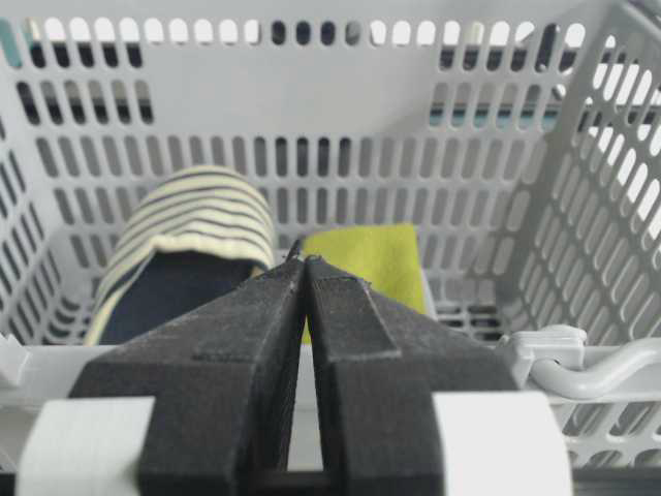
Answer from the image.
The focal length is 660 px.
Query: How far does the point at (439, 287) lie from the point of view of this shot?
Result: around 22.1 inches
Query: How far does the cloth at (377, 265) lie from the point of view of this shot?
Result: around 16.7 inches
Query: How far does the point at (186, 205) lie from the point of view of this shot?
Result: around 17.1 inches
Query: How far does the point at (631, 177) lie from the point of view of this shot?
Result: around 15.4 inches
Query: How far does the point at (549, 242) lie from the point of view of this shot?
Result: around 19.6 inches
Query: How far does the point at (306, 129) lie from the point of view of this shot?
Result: around 18.6 inches
